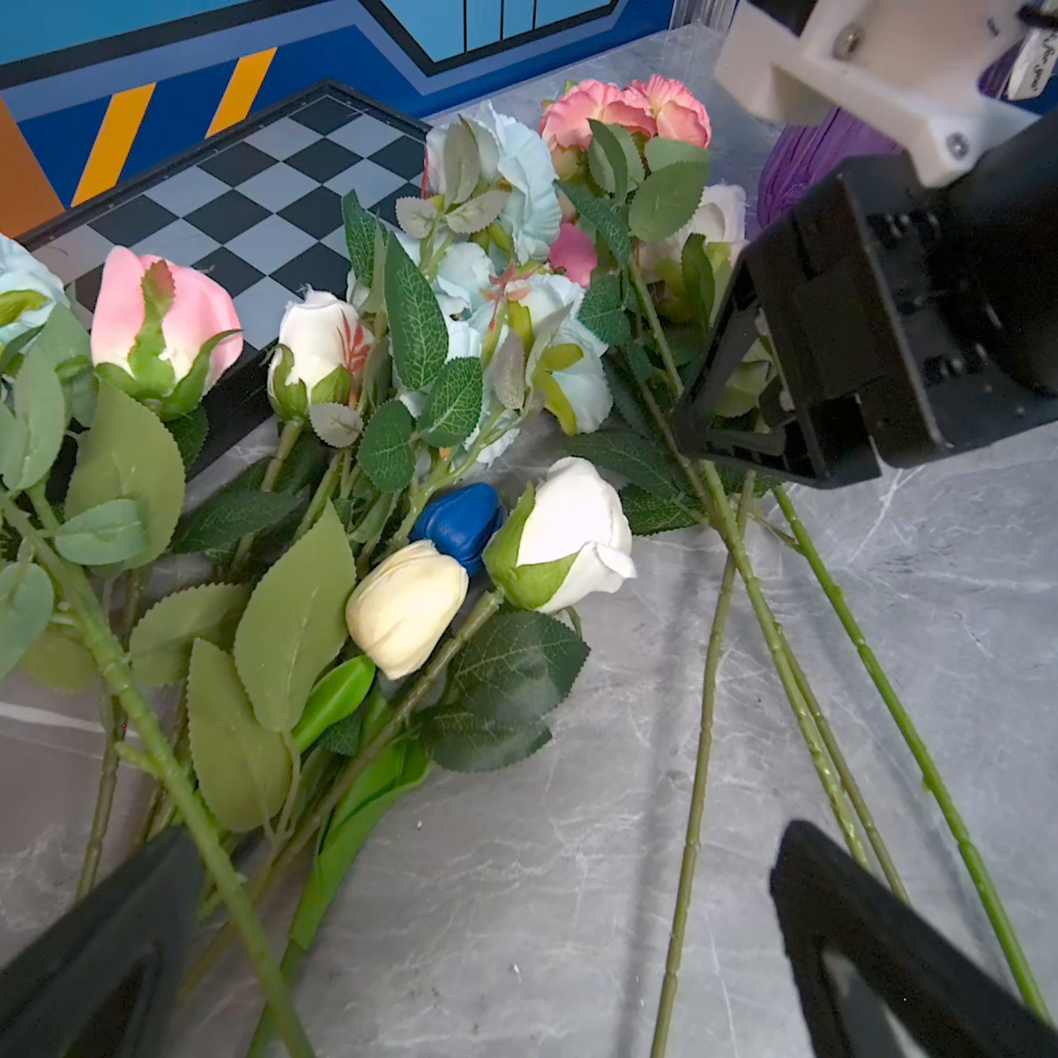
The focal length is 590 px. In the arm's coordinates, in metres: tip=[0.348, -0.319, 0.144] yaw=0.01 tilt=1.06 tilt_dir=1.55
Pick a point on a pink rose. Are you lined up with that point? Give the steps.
Pink rose: pixel (664, 97)
Going straight down, the gripper lands at: (473, 903)
Offset right in the image ≈ 0.090 m
Offset up in the image ≈ 0.320 m
Image right, in the arm's axes = (cos(yaw), sin(yaw)) = (cos(0.01), sin(0.01)) = (1.000, 0.010)
Image up, in the arm's axes = (-sin(yaw), cos(yaw)) = (-0.010, 1.000)
Move = offset right * image right + offset up * image up = 0.090 * (1.000, 0.010) + 0.320 * (-0.010, 1.000) = (0.087, 0.321) m
New position = tip + move = (0.348, -0.319) + (0.087, 0.321) = (0.435, 0.002) m
Length of the move = sqrt(0.087^2 + 0.321^2) = 0.333 m
Lined up (within 0.02 m)? 0.333 >= 0.02, so no
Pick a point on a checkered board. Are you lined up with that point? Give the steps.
Checkered board: pixel (235, 211)
Going straight down, the gripper lands at: (473, 903)
Offset right in the image ≈ -0.136 m
Offset up in the image ≈ 0.306 m
Image right, in the arm's axes = (cos(yaw), sin(yaw)) = (cos(0.01), sin(0.01)) = (1.000, 0.010)
Image up, in the arm's axes = (-sin(yaw), cos(yaw)) = (-0.010, 1.000)
Move = offset right * image right + offset up * image up = -0.136 * (1.000, 0.010) + 0.306 * (-0.010, 1.000) = (-0.139, 0.305) m
New position = tip + move = (0.348, -0.319) + (-0.139, 0.305) = (0.209, -0.014) m
Length of the move = sqrt((-0.139)^2 + 0.305^2) = 0.335 m
Lined up (within 0.02 m)? 0.335 >= 0.02, so no
